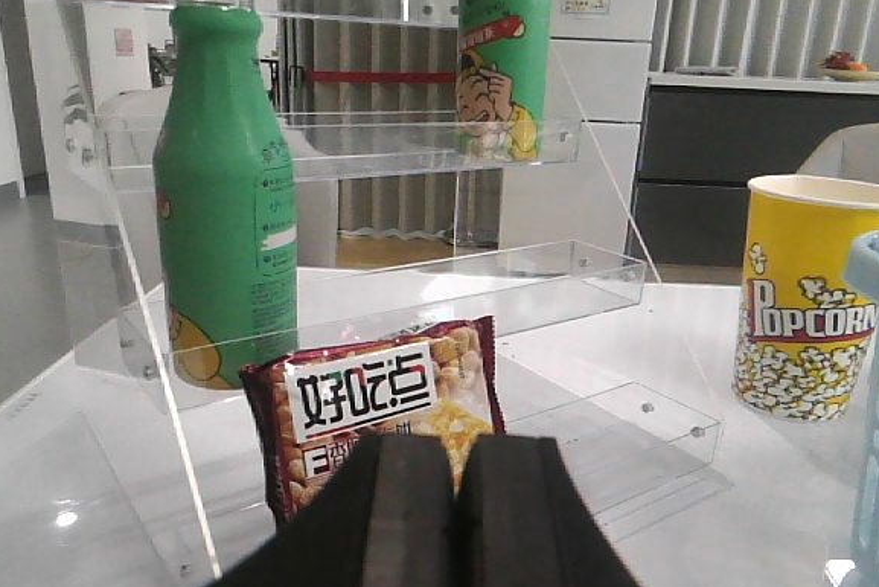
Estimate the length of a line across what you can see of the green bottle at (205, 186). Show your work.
Real size: about 6.3 cm
Opposite edges: (155, 191), (292, 180)
Size in the image = sqrt((292 - 155)^2 + (191 - 180)^2) = 137 px
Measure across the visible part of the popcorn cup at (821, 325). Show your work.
Real size: about 19.1 cm
Opposite edges: (811, 419), (837, 178)
Size in the image = sqrt((837 - 811)^2 + (419 - 178)^2) = 242 px
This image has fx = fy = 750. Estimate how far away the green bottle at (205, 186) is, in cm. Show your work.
Distance = focal length * real size / size in the image = 750 * 6.3 / 137 = 34.5 cm
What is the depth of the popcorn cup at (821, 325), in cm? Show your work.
Distance = focal length * real size / size in the image = 750 * 19.1 / 242 = 59.2 cm
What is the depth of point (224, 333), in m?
0.366
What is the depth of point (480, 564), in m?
0.079
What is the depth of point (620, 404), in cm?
61.0
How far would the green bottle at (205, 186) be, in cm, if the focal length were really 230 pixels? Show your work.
Distance = focal length * real size / size in the image = 230 * 6.3 / 137 = 10.6 cm
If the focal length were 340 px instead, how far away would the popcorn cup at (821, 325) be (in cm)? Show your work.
Distance = focal length * real size / size in the image = 340 * 19.1 / 242 = 26.8 cm
